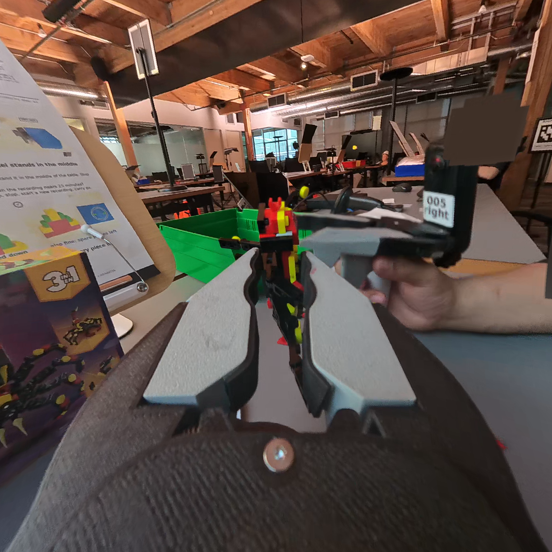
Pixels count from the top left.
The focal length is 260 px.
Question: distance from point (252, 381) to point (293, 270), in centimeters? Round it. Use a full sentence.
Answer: The direct distance between point (252, 381) and point (293, 270) works out to 7 cm.

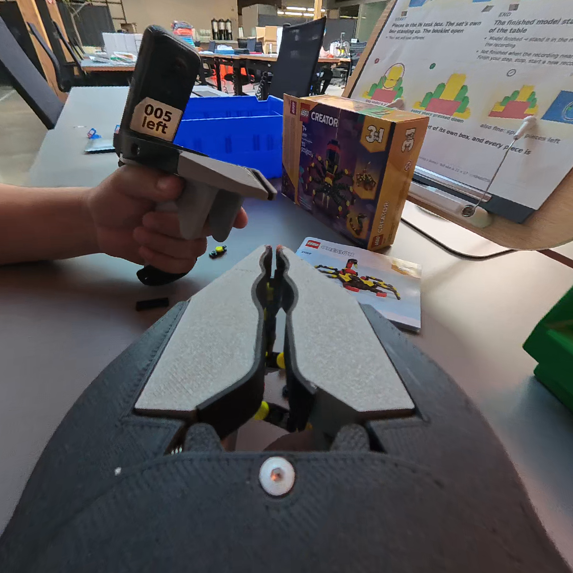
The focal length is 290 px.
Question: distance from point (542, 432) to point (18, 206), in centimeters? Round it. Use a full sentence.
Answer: The direct distance between point (542, 432) and point (18, 206) works out to 45 cm.

